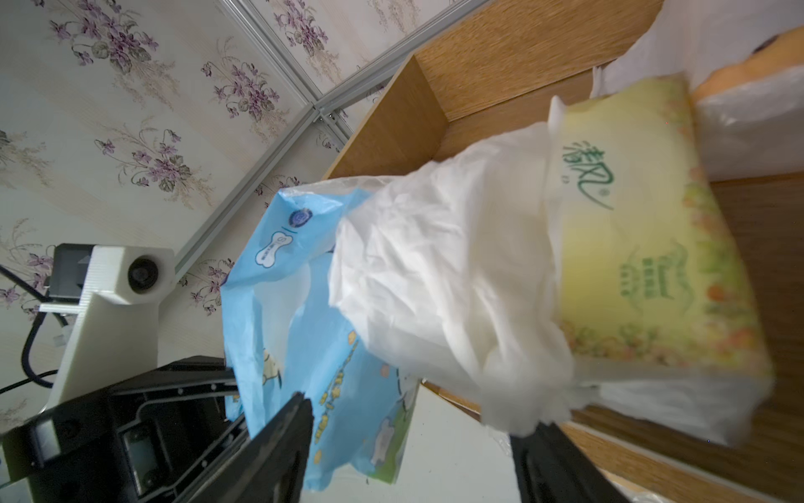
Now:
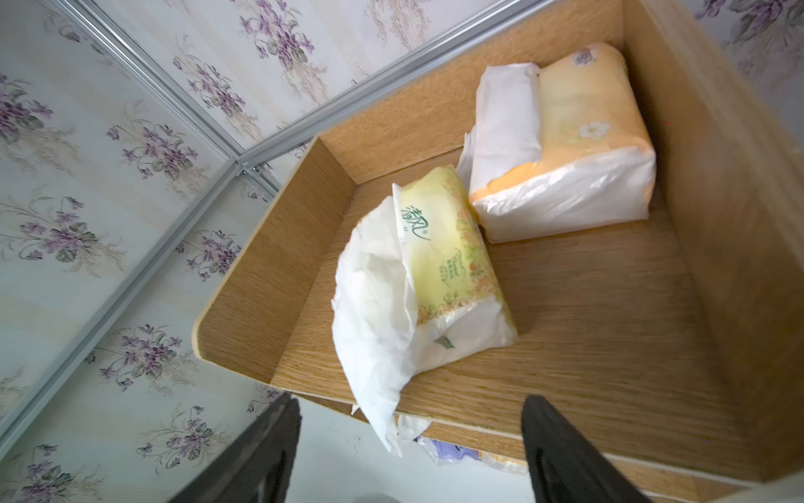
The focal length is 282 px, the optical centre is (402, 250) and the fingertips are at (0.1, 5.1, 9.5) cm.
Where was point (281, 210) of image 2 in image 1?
[368, 137]
